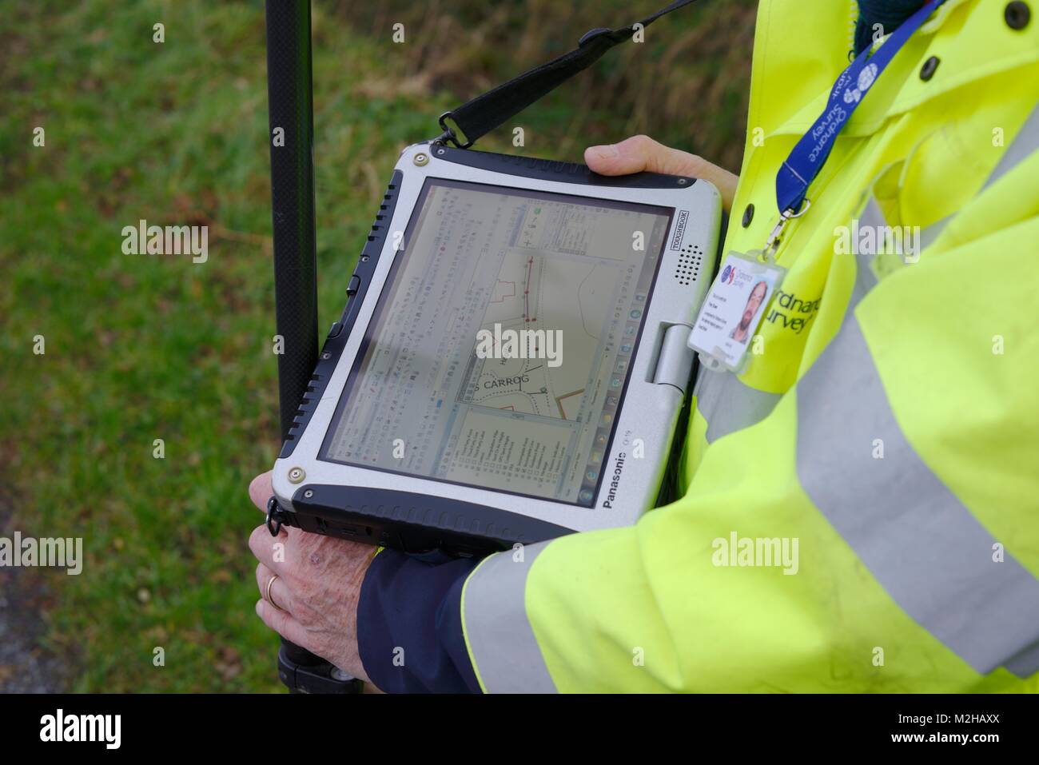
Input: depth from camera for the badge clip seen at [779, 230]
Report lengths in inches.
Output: That's 34.0 inches.
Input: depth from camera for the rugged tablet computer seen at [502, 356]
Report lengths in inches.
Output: That's 36.5 inches.
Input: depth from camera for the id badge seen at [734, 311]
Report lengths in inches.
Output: That's 33.9 inches.
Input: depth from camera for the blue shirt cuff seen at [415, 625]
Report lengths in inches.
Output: That's 35.1 inches.
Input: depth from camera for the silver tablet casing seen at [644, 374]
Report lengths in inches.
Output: That's 35.8 inches.
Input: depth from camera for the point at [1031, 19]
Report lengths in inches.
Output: That's 29.4 inches.
